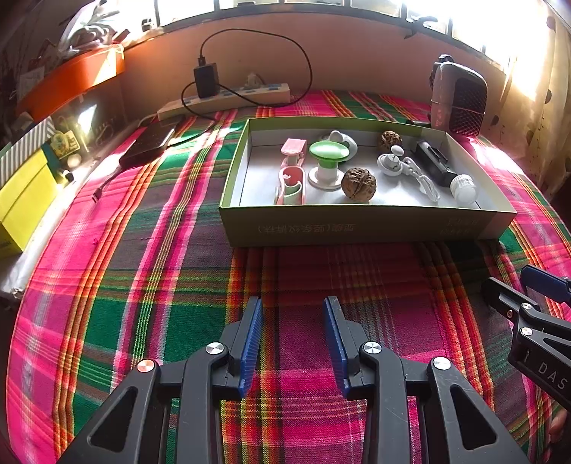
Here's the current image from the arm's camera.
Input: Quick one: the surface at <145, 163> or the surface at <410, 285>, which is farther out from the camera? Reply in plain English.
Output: The surface at <145, 163> sits farther back.
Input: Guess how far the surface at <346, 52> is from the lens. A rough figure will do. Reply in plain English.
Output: Somewhere near 392 millimeters.
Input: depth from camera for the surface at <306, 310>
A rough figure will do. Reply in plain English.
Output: Maybe 125 millimeters.
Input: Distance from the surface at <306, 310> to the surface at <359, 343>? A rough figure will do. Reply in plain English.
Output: Close to 49 millimeters.
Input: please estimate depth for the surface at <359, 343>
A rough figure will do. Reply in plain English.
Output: The camera is 79 millimeters from the surface at <359, 343>.
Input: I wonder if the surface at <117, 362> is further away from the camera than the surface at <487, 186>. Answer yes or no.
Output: no
